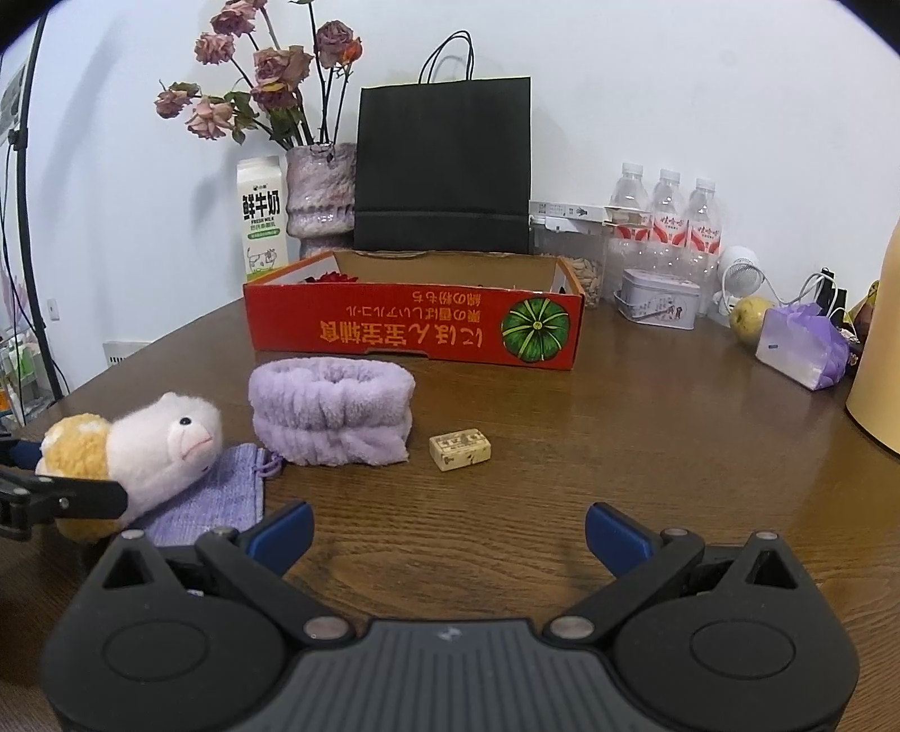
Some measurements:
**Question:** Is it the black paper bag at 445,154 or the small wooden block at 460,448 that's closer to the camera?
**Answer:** small wooden block

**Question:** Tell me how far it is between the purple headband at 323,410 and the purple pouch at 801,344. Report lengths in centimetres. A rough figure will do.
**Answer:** 50

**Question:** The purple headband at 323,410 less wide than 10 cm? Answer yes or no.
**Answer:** yes

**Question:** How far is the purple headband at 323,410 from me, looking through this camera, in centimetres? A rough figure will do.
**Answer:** 21

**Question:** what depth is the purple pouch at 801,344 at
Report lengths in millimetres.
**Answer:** 353

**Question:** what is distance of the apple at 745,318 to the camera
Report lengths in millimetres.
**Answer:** 442

